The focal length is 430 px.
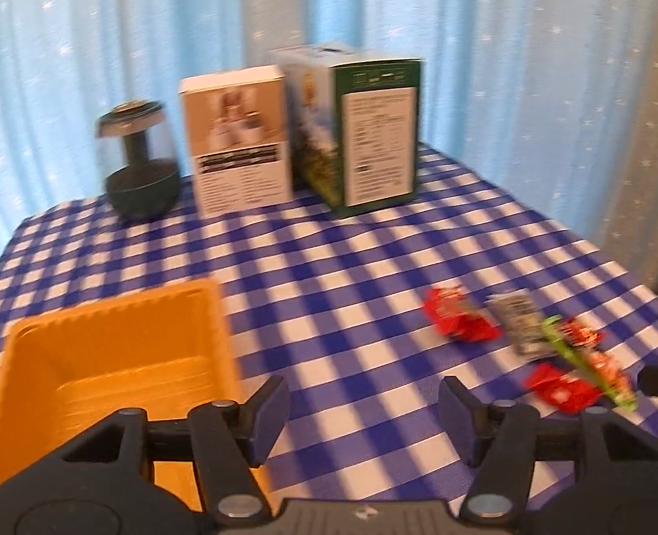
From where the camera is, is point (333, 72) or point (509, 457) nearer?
point (509, 457)

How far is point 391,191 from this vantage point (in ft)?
1.865

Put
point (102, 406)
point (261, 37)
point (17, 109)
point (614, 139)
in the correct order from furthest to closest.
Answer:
point (614, 139)
point (17, 109)
point (261, 37)
point (102, 406)

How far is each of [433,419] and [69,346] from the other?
326 millimetres

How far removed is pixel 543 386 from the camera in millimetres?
307

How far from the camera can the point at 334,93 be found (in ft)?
1.525

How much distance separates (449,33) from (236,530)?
921mm

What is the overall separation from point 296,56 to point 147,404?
480 millimetres

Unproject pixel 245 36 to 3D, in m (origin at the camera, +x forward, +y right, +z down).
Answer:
(0.660, -0.153, -0.404)

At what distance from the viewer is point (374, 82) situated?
0.475m

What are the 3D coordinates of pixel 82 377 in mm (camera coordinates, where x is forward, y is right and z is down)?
(347, -238, 102)

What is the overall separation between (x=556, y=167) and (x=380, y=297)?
0.723 m

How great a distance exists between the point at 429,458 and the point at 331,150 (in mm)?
373

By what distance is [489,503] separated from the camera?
0.056 meters

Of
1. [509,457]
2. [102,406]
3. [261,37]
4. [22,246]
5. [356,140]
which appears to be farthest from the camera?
[261,37]

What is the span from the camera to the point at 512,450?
0.073m

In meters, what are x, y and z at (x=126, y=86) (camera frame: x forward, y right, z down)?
(0.734, -0.413, -0.363)

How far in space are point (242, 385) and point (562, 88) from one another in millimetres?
887

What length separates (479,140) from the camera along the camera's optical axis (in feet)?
2.908

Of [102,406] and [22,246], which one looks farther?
[22,246]

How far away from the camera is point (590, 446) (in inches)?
2.66

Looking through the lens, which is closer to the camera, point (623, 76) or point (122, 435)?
point (122, 435)

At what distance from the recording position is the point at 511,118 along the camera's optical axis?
2.790 ft
